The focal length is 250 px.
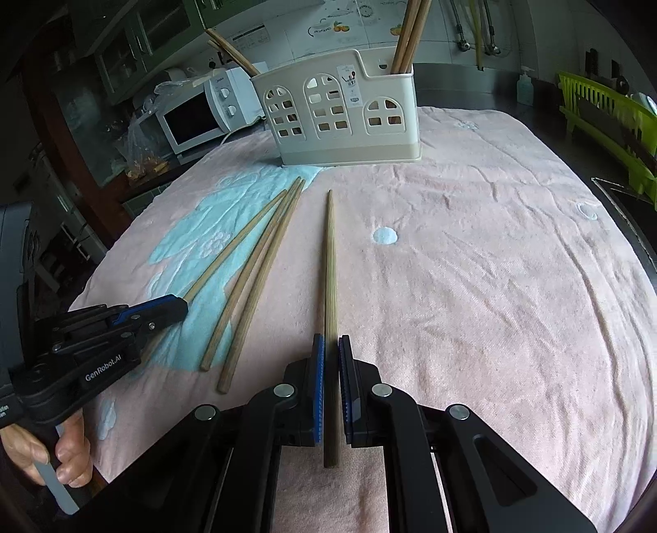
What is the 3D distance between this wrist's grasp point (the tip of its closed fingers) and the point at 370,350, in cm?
2.3

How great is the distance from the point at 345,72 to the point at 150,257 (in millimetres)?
323

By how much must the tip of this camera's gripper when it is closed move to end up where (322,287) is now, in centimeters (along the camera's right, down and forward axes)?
(-0.5, -3.1, 4.3)

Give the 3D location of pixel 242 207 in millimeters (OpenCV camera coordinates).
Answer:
(-101, -85, 280)

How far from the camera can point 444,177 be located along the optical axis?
0.22 m

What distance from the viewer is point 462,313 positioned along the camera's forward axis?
5.18 inches

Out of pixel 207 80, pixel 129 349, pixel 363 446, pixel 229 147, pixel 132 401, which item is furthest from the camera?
pixel 207 80

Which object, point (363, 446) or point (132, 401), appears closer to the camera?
point (363, 446)

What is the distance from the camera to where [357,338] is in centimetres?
14.0

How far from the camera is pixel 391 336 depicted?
0.14 metres

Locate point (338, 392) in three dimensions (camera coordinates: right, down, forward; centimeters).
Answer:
(0.5, 5.5, 11.4)

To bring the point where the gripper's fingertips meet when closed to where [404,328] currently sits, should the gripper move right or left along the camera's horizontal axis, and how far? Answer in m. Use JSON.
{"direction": "right", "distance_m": 0.042}

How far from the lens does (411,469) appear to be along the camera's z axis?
0.04 metres

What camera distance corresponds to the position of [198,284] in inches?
8.24

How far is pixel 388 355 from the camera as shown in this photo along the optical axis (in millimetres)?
129

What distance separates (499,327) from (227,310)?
0.18 meters

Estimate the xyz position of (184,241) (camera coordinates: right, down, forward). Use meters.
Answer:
(-0.175, -0.046, 0.271)

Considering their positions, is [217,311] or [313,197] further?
[313,197]

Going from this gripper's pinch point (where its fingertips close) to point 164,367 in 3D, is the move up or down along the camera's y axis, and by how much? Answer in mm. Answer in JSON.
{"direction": "down", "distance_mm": 31}

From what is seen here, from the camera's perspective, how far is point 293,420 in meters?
0.07

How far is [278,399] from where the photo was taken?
72mm

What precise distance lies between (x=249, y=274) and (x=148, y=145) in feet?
4.09

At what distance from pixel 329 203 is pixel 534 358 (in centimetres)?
21.1

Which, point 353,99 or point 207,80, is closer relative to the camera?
point 353,99

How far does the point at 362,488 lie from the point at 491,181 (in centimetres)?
27.5

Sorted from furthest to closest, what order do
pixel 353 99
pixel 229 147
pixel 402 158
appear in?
1. pixel 229 147
2. pixel 402 158
3. pixel 353 99

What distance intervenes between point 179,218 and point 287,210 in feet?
0.65
